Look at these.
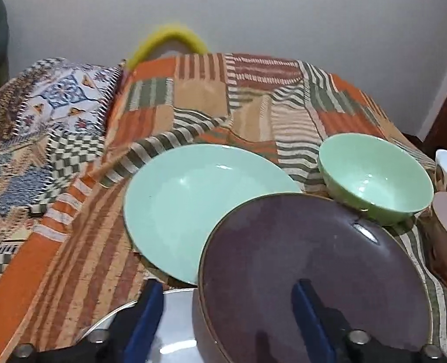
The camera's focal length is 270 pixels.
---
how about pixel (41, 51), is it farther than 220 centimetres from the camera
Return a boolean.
False

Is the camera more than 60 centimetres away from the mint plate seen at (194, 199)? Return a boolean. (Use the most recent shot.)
False

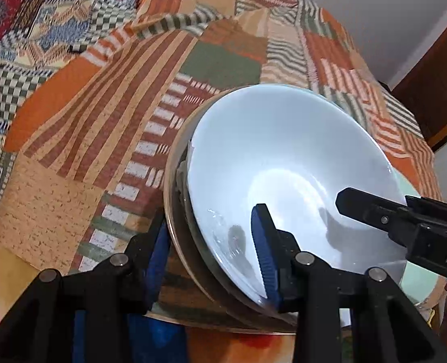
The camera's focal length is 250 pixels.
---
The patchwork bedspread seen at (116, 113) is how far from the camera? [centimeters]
23.6 centimetres

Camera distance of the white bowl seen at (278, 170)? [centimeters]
16.9 centimetres

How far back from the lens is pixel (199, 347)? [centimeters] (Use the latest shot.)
15.4 centimetres

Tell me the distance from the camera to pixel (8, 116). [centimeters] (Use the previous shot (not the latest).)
44.1 centimetres

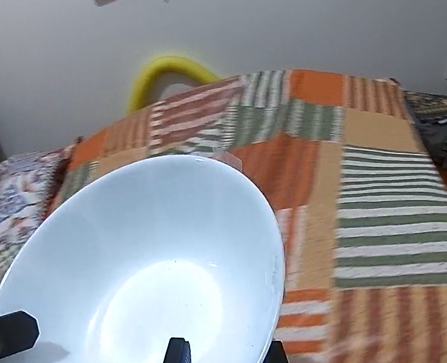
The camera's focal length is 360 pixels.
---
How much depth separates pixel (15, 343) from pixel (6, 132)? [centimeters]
141.7 centimetres

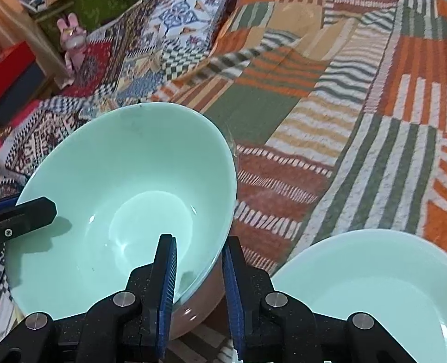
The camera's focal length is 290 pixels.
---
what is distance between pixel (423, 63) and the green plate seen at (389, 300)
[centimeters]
37.5 centimetres

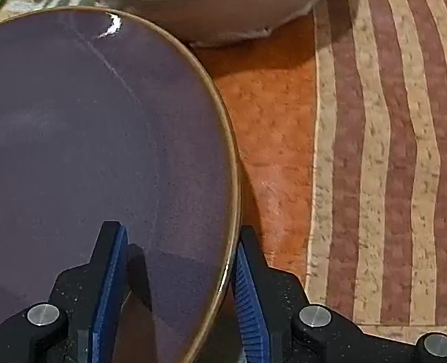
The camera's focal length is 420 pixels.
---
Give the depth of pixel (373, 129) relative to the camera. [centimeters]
17.3 centimetres

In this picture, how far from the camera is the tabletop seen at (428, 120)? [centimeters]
17.2 centimetres

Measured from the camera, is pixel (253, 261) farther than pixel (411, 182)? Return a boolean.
False

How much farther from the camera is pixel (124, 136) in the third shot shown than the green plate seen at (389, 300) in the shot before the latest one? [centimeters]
60.1 centimetres

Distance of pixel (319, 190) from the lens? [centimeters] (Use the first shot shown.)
30.0 centimetres

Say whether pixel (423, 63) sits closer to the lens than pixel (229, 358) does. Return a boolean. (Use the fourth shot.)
False

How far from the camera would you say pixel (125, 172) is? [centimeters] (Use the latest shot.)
13.6 centimetres

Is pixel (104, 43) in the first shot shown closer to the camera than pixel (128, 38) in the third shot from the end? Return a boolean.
True

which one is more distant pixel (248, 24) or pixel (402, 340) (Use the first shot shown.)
Pixel (248, 24)

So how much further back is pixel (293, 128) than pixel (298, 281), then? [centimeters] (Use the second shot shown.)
8.8 centimetres

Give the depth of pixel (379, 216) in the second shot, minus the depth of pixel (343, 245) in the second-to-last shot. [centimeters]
-7.7 centimetres

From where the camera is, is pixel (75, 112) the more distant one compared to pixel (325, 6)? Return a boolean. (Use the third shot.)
True

